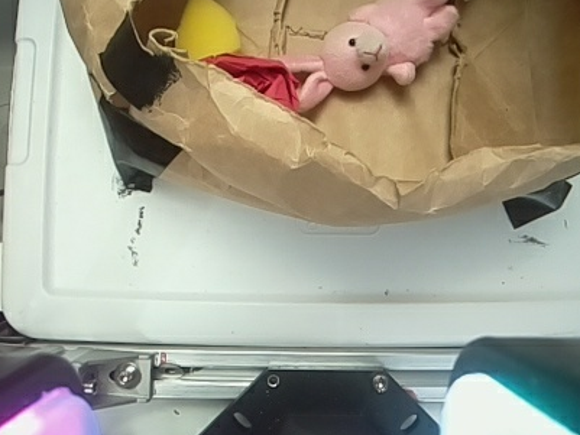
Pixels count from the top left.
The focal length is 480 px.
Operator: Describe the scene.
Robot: A crumpled brown paper container held with black tape sits on a white plastic surface. Inside it are a plush toy, a smooth rounded object and a piece of fabric-like material. Parts of a gripper and a metal rail are visible along the bottom.
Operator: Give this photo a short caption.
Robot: Toys in a taped paper container
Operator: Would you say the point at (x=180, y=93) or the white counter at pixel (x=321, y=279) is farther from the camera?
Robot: white counter at pixel (x=321, y=279)
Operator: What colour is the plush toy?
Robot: The plush toy is pink.
